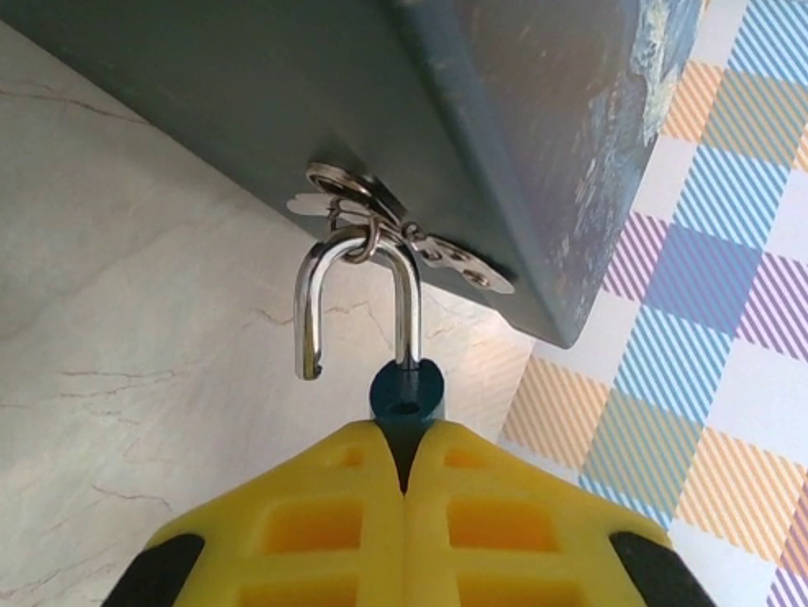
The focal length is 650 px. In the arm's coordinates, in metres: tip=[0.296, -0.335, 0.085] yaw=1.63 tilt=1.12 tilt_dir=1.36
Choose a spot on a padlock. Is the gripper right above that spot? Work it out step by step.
Padlock: at (404, 396)
Going straight down, the gripper lands at: (79, 311)
Gap right in the picture ≈ 0.005 m
Gap up in the picture ≈ 0.008 m, ignoring height (the point only appears below the landing spot because of the viewpoint)
Picture right, in the arm's axes = (cos(yaw), sin(yaw)) = (cos(1.63), sin(1.63)) = (-0.059, 0.998)
Picture up, in the arm's axes = (-sin(yaw), cos(yaw)) = (-0.998, -0.059)
Move = gap right × picture right + gap up × picture up = 0.005 × (-0.059, 0.998) + 0.008 × (-0.998, -0.059) = (-0.008, 0.005) m
New position = tip + move = (0.296, -0.335) + (-0.008, 0.005) = (0.288, -0.330) m
Distance to move = √((-0.008)² + 0.005²) = 0.009 m
Lined up (within 0.02 m)? 0.009 < 0.02, so yes
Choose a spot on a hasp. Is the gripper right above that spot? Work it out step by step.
Hasp: at (392, 233)
Going straight down, the gripper lands at: (79, 311)
Gap right in the picture ≈ 0.021 m
Gap up in the picture ≈ 0.022 m
Picture right, in the arm's axes = (cos(yaw), sin(yaw)) = (cos(1.63), sin(1.63)) = (-0.059, 0.998)
Picture up, in the arm's axes = (-sin(yaw), cos(yaw)) = (-0.998, -0.059)
Move = gap right × picture right + gap up × picture up = 0.021 × (-0.059, 0.998) + 0.022 × (-0.998, -0.059) = (-0.023, 0.020) m
New position = tip + move = (0.296, -0.335) + (-0.023, 0.020) = (0.273, -0.315) m
Distance to move = √((-0.023)² + 0.020²) = 0.030 m
Lined up (within 0.02 m)? 0.030 ≥ 0.02, so no
